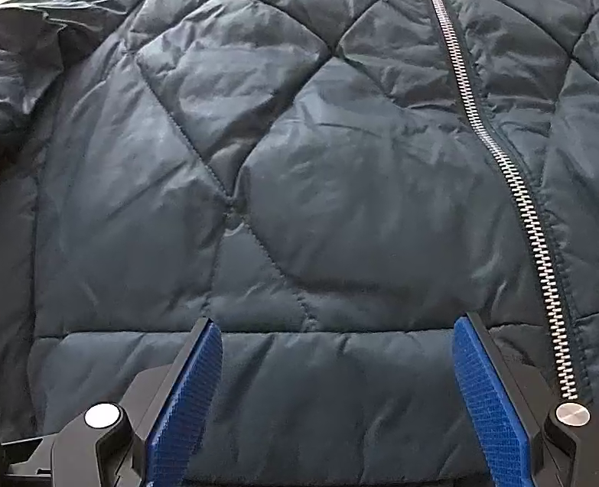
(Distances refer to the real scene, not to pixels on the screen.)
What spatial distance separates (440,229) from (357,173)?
0.037 meters

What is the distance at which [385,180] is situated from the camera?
0.557ft

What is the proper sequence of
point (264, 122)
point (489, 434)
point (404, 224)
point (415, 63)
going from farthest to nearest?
point (415, 63), point (264, 122), point (404, 224), point (489, 434)

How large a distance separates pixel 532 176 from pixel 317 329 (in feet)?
0.379

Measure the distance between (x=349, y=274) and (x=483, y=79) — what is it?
148mm

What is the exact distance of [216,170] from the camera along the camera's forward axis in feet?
0.596

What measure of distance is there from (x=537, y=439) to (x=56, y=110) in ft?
0.823

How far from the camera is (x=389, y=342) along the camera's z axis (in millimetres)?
141

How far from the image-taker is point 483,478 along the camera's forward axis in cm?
12.5

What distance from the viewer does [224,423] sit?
135mm

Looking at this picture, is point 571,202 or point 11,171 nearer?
point 571,202

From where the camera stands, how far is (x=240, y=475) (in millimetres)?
127

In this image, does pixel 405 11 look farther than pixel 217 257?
Yes

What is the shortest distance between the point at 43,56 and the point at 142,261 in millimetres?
156

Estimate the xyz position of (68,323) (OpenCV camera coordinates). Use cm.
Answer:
(-8.7, 3.1, 15.9)

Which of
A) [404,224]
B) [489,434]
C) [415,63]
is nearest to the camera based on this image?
[489,434]

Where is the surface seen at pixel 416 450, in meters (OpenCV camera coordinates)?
(0.033, 0.062, 0.125)

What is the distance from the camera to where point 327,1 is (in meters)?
0.250

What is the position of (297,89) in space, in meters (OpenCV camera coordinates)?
(-0.002, -0.072, 0.212)

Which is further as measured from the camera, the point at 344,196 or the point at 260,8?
the point at 260,8

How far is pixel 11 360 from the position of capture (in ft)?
0.536

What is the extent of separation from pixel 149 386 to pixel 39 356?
103 millimetres

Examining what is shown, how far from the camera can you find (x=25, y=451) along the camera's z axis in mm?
73
